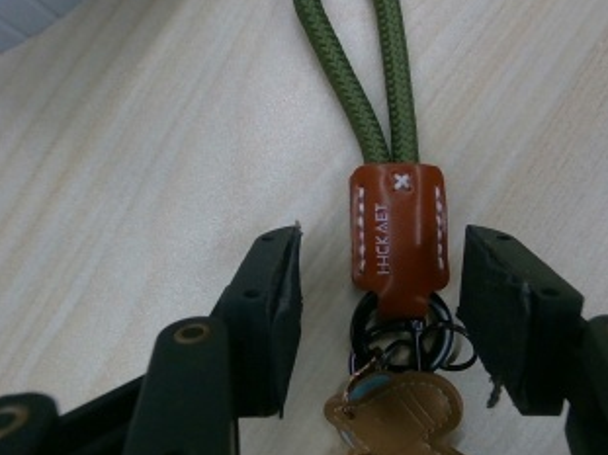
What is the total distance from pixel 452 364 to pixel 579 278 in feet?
0.140

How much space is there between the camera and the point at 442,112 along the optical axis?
0.114 m

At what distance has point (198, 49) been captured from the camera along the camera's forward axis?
4.79 inches

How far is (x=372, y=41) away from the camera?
116 millimetres

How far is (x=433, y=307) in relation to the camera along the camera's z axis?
0.107 m

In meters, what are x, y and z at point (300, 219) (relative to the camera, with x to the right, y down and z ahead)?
(-0.001, -0.002, 0.119)

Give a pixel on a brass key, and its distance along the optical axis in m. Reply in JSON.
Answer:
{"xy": [393, 409], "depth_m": 0.102}

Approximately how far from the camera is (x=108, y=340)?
0.413 feet

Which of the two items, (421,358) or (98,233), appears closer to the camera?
(421,358)

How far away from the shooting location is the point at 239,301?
0.071 m

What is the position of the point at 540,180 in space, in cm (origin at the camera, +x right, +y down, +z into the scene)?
(6.5, -1.3, 11.1)

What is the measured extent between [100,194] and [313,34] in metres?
0.074

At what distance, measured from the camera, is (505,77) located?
0.112 metres

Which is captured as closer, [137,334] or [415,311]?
[415,311]

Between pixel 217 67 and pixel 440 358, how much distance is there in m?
0.099

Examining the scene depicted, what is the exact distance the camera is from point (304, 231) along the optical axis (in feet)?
0.390

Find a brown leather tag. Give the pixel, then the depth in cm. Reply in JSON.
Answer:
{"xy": [399, 235], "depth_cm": 10.3}

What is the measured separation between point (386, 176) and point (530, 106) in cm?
4.8
